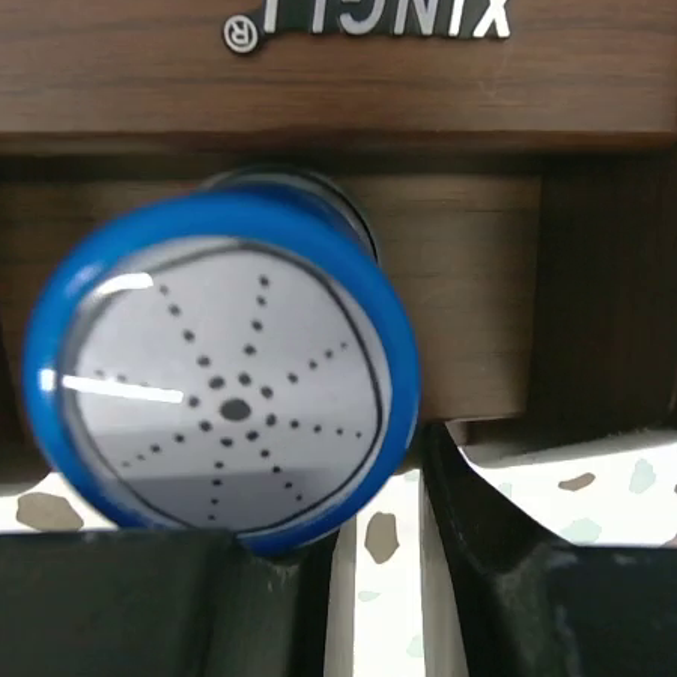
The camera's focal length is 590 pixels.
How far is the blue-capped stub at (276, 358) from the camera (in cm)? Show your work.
True size ≈ 4.1 cm
Endpoints: (38, 438), (405, 315)
Apparent size = √((405 - 38)² + (438 - 315)²) = 387 px
Distance = focal length × true size / apparent size = 590 × 4.1 / 387 = 6.3 cm
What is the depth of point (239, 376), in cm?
6.1
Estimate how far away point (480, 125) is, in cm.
6.0
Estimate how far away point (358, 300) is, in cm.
6.0
